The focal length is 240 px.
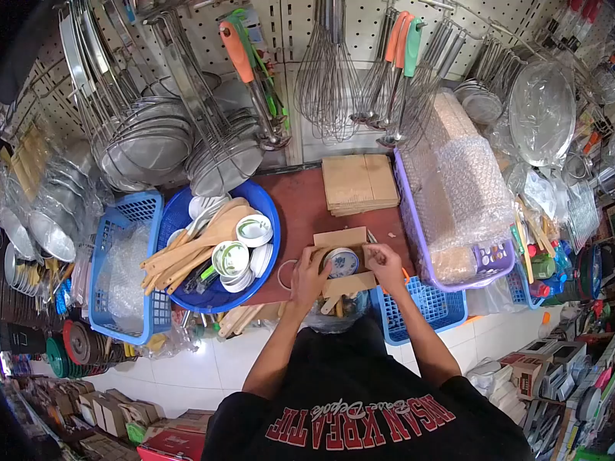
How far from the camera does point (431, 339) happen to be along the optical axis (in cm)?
39.2

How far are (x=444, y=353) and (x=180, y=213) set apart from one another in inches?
28.69

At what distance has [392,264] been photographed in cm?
49.2

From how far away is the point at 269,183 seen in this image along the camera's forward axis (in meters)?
0.740

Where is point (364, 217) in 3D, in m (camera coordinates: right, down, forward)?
(0.169, -0.040, 0.691)

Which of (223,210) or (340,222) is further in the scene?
(340,222)

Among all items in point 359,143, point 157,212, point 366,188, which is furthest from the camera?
point 359,143

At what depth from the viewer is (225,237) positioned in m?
0.557

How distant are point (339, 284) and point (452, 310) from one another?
77.8 centimetres

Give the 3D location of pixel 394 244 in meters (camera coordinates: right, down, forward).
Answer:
(0.247, 0.039, 0.647)

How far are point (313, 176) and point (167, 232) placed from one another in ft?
1.544

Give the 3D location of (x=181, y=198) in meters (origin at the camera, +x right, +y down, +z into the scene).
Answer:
(-0.346, -0.088, 0.578)

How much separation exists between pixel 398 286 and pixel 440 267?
0.141 metres

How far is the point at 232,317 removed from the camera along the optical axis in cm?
89.5

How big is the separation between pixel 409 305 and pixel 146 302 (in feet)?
1.990

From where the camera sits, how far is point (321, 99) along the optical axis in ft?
1.572

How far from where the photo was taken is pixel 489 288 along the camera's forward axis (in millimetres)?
850

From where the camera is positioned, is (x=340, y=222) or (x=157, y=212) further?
(x=340, y=222)

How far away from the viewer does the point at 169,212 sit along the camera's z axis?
561 mm

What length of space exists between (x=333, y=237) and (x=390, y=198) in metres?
0.231

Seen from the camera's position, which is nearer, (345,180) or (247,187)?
(247,187)

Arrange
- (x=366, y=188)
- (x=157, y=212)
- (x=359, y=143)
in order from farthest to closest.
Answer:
(x=359, y=143), (x=366, y=188), (x=157, y=212)

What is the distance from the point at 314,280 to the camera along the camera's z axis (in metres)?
0.510
